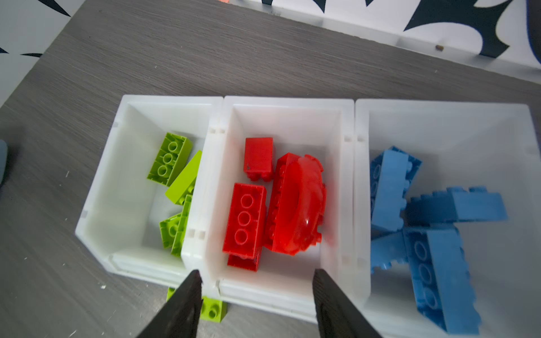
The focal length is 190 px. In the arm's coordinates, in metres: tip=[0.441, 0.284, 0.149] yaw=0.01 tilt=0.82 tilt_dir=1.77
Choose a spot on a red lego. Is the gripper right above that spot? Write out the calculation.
Red lego: pixel (258, 151)
Spot straight below the gripper: (279, 257)
Offset right in the image: about -0.015 m
Offset up in the image: about 0.102 m
Image right, in the arm's axes = (cos(yaw), sin(yaw)) = (cos(0.01), sin(0.01)) = (1.000, 0.010)
Image up, in the arm's axes = (-sin(yaw), cos(yaw)) = (-0.010, 1.000)
Move = offset right * image right + offset up * image up = -0.015 * (1.000, 0.010) + 0.102 * (-0.010, 1.000) = (-0.016, 0.102) m
New position = tip + move = (0.441, 0.284) + (-0.016, 0.102) = (0.425, 0.386) m
Distance to move = sqrt((-0.016)^2 + 0.102^2) = 0.103 m
Lined up (within 0.02 m)? 0.103 >= 0.02, so no
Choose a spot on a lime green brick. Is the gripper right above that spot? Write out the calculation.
Lime green brick: pixel (170, 162)
Spot straight below the gripper: (279, 257)
Offset right in the image: about -0.132 m
Offset up in the image: about 0.104 m
Image right, in the arm's axes = (cos(yaw), sin(yaw)) = (cos(0.01), sin(0.01)) = (1.000, 0.010)
Image up, in the arm's axes = (-sin(yaw), cos(yaw)) = (-0.010, 1.000)
Move = offset right * image right + offset up * image up = -0.132 * (1.000, 0.010) + 0.104 * (-0.010, 1.000) = (-0.133, 0.103) m
New position = tip + move = (0.441, 0.284) + (-0.133, 0.103) = (0.308, 0.387) m
Distance to move = sqrt((-0.133)^2 + 0.103^2) = 0.168 m
Lined up (within 0.02 m)? 0.168 >= 0.02, so no
